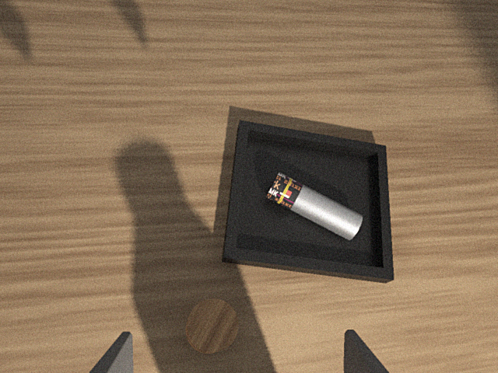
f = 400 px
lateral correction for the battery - Right.
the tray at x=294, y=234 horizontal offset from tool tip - 1.6 in right.
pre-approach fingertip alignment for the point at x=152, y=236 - 2.4 in left, then 0.1 in up.
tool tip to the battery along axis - 6.3 in.
